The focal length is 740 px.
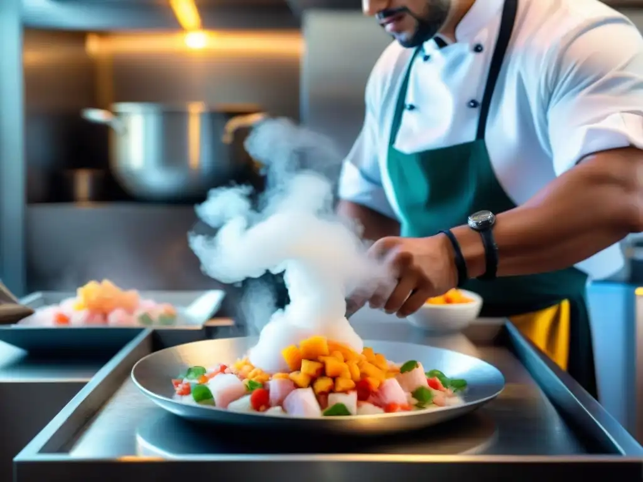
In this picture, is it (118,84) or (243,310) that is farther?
(118,84)

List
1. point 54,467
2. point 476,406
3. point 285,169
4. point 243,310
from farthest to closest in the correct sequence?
point 243,310, point 285,169, point 476,406, point 54,467

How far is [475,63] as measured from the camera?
174 centimetres

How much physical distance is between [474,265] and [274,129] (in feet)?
3.84

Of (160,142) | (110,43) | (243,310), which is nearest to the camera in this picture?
(243,310)

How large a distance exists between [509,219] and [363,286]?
0.32 meters

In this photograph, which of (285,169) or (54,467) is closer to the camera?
(54,467)

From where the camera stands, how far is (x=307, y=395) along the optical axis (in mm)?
911

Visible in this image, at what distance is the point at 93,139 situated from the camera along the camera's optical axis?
3188mm

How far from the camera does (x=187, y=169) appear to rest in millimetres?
2738

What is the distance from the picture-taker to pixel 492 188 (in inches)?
69.0

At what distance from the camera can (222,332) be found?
5.06 ft

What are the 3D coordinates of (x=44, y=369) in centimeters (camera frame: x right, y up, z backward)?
(-49, -22, -130)

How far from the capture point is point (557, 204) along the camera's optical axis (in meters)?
1.31

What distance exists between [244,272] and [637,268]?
190cm

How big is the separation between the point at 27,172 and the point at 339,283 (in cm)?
206

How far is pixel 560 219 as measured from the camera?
1297mm

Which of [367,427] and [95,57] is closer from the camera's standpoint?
[367,427]

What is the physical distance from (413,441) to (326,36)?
2102 millimetres

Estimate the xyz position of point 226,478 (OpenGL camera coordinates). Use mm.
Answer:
(-98, -246, -770)

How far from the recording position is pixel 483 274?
127 cm

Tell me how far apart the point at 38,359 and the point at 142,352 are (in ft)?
0.74

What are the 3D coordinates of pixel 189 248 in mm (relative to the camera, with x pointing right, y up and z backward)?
(-501, -27, -2811)
